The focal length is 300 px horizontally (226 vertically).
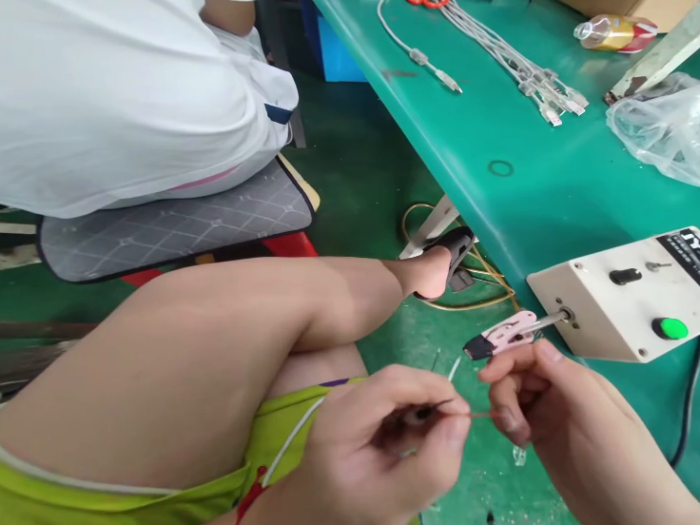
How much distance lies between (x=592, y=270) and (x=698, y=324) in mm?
90

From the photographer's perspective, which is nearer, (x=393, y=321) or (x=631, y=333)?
(x=631, y=333)

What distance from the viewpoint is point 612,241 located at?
0.255 m

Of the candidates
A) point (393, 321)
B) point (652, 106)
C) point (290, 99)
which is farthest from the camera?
point (393, 321)

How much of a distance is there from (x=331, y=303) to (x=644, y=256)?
300mm

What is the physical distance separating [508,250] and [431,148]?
0.169 meters

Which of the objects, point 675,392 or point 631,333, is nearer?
point 631,333

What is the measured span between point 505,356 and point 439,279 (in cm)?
47.0

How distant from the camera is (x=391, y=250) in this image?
3.650ft

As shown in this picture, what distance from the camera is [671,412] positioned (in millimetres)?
197

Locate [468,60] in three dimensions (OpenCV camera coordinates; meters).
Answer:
(0.168, -0.401, 0.365)

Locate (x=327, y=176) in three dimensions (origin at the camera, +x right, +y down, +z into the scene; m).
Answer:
(-0.093, -0.496, 1.301)

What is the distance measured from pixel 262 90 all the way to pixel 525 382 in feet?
1.988

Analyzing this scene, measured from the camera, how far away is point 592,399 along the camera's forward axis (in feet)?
0.491

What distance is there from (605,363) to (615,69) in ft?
2.447

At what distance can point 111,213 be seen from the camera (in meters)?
0.570

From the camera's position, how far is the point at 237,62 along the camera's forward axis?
435 mm

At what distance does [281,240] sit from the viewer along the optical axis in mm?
831

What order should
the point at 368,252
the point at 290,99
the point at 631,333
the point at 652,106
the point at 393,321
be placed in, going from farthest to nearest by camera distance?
the point at 368,252 → the point at 393,321 → the point at 290,99 → the point at 652,106 → the point at 631,333

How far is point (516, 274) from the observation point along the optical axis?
249 mm

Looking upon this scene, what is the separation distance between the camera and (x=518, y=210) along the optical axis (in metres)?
0.265

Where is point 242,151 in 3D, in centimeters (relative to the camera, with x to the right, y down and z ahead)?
(-15.1, -21.5, 46.0)
